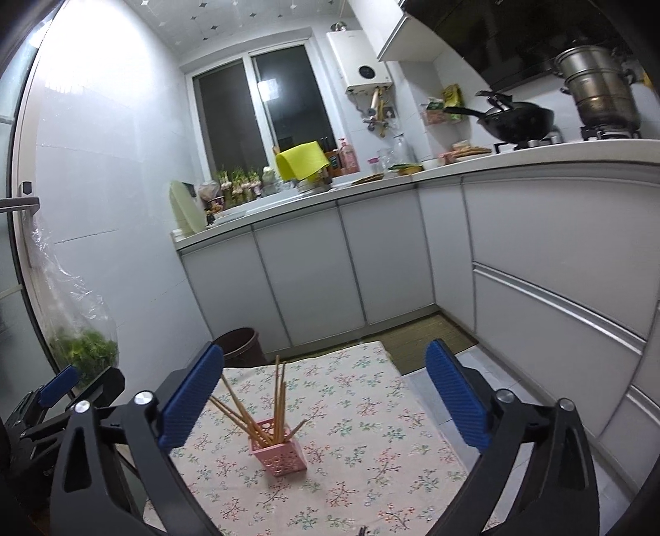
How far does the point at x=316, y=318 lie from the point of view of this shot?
Along the camera's viewing axis, the point at x=316, y=318 is 126.2 cm out.

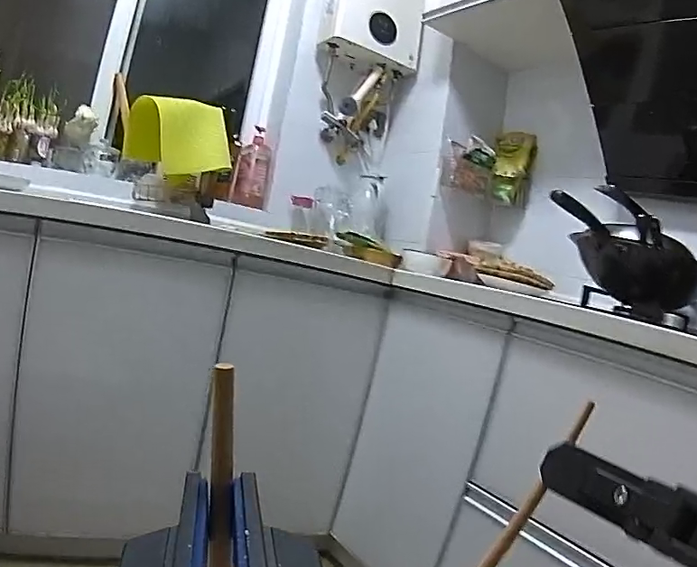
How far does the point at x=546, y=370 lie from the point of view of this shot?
Along the camera's viewing axis, the point at x=546, y=370 is 94.2 cm out.

